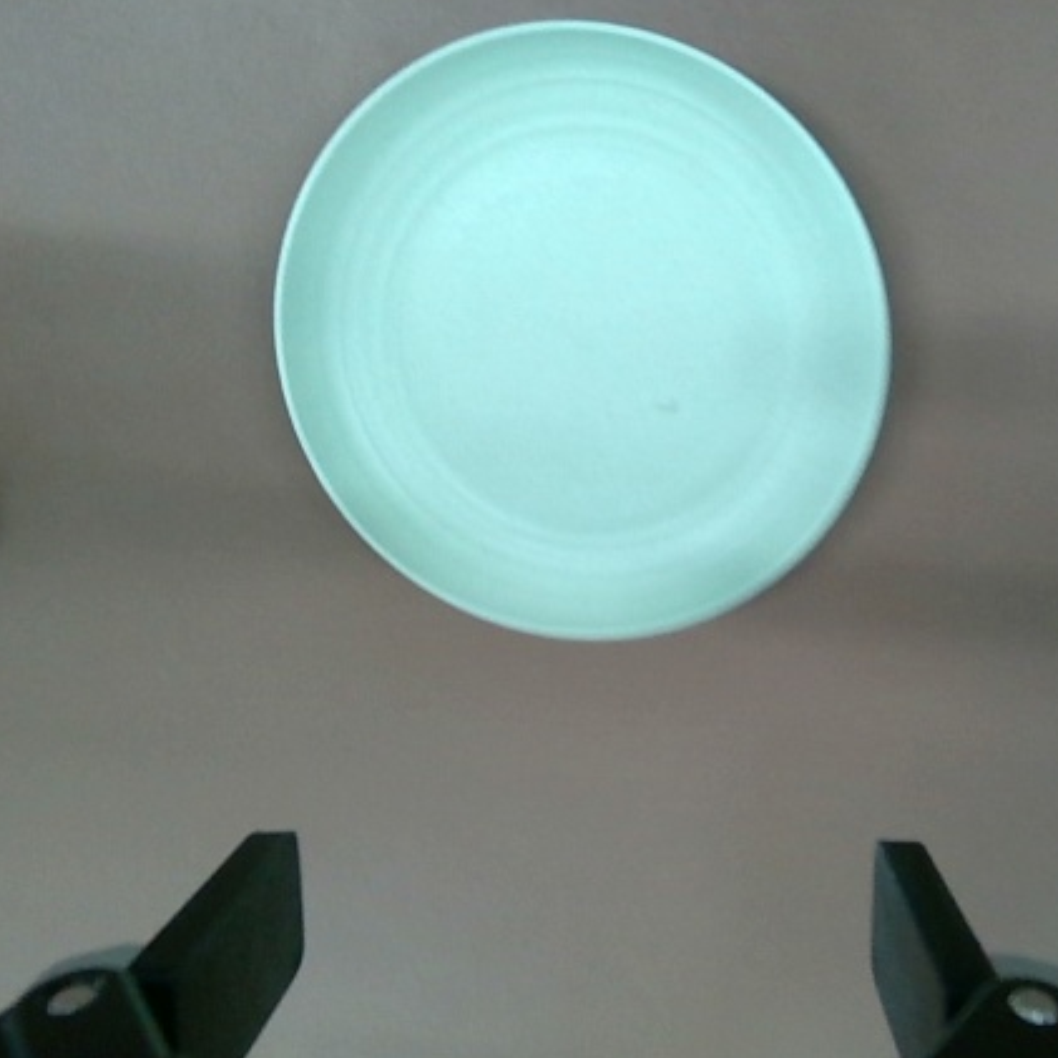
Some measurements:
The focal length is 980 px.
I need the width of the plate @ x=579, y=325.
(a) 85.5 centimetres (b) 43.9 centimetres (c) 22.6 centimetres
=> c
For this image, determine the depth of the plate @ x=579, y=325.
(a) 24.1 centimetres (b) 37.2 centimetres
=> b
